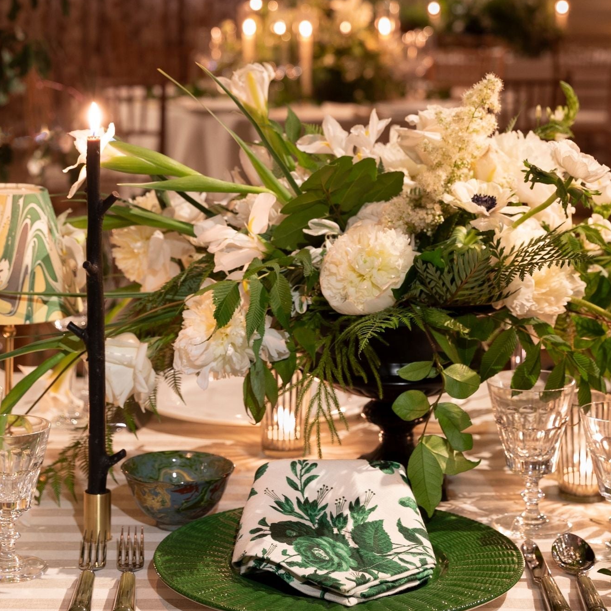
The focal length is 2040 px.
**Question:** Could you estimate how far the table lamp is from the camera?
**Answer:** 2.08 metres

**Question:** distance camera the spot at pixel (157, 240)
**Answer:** 2.07 metres

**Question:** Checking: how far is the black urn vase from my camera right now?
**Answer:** 2.01 metres

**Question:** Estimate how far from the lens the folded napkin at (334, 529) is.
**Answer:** 1.87 metres

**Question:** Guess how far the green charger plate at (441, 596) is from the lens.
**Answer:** 1.81 metres

